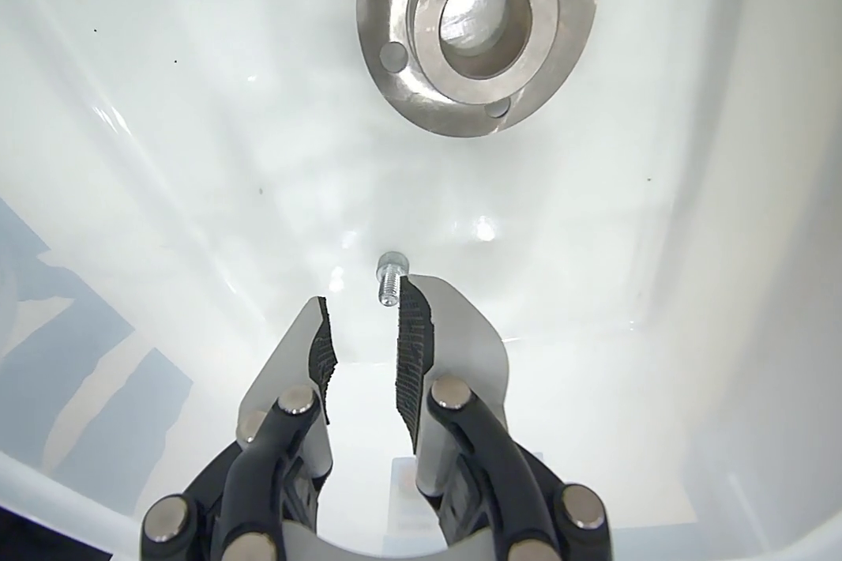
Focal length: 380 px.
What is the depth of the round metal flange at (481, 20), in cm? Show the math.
Real size ≈ 5.5 cm
Edge pixels: (357, 20), (592, 20)
Apparent size = 592 − 357 = 235 px
Distance = focal length × real size ÷ apparent size = 380 × 5.5 ÷ 235 = 8.9 cm
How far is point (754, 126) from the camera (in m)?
0.100
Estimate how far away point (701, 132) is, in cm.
10.5
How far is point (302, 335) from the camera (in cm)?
11.0
